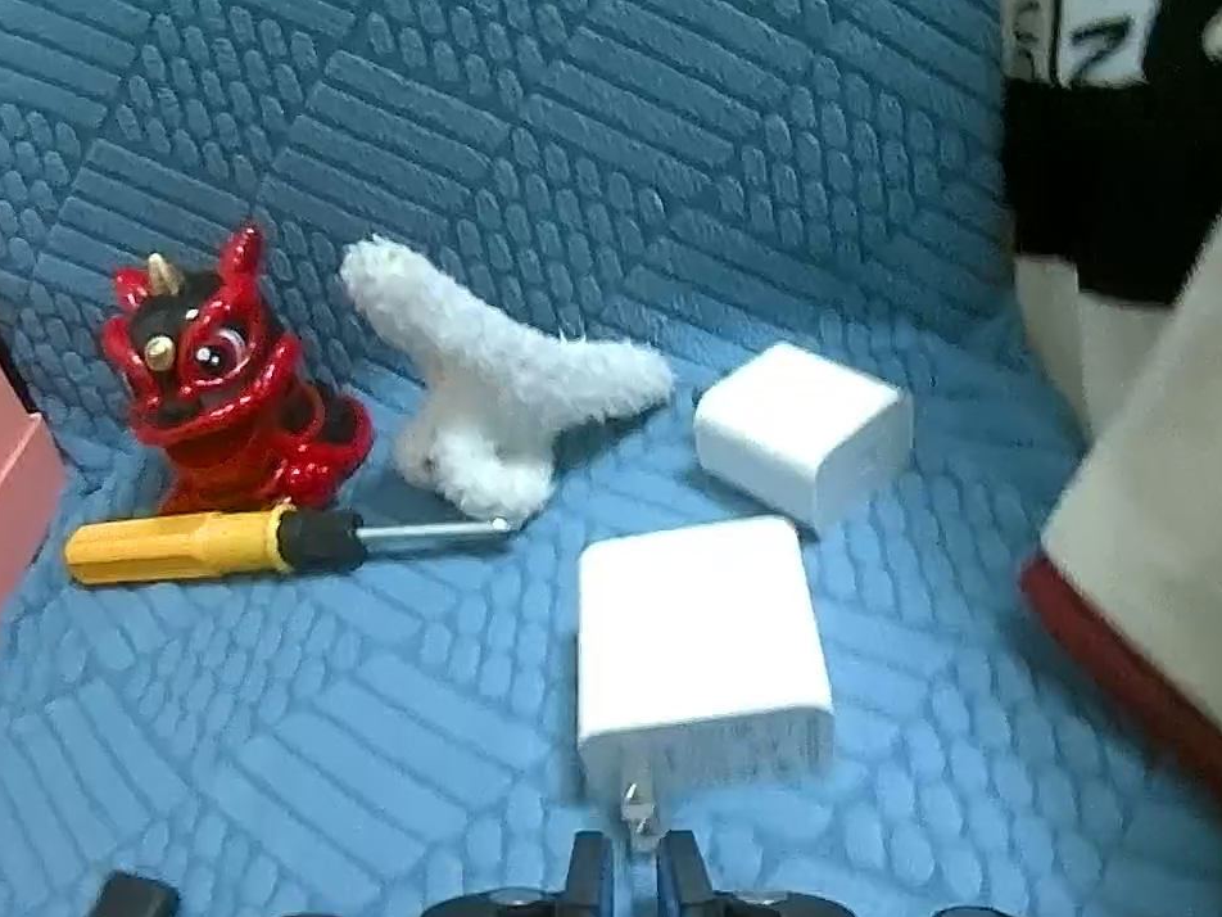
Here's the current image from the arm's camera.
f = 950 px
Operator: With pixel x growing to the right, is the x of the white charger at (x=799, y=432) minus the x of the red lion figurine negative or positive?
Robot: Positive.
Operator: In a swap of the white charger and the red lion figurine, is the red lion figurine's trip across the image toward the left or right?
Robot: Right.
